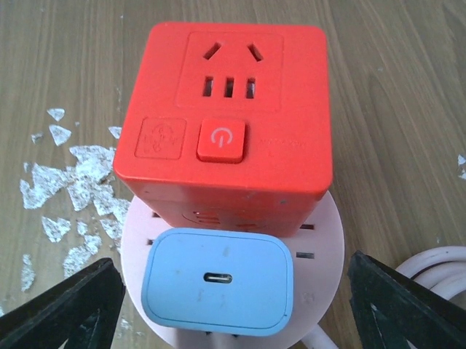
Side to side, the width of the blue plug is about 2.7 cm.
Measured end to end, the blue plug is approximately 4.2 cm.
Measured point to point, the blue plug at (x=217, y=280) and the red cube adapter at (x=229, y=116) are 4.7 cm apart.
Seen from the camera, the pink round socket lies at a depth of 12.2 cm.
